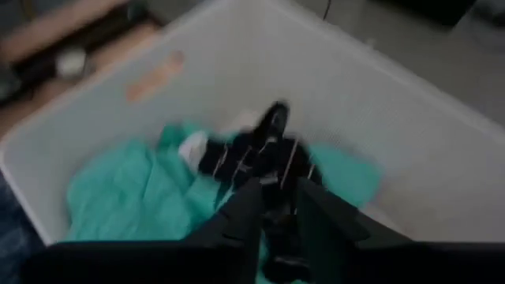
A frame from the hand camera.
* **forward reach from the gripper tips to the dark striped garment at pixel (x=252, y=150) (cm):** 13.7
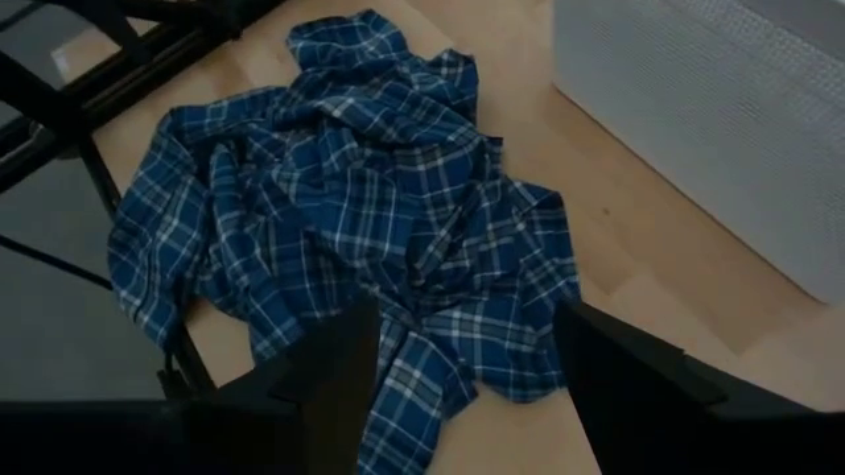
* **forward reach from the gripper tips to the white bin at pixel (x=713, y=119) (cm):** 22.7
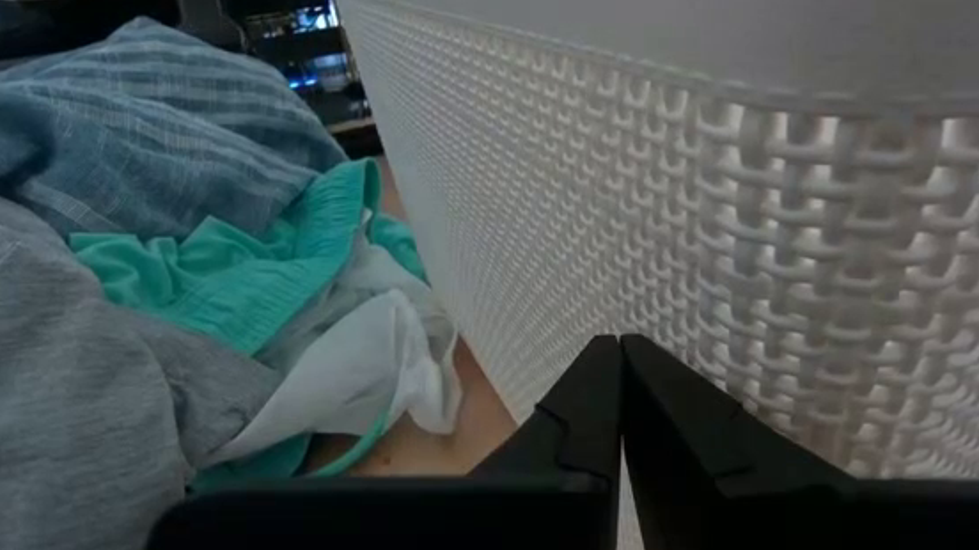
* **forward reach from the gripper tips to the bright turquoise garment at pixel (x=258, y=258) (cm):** 20.6
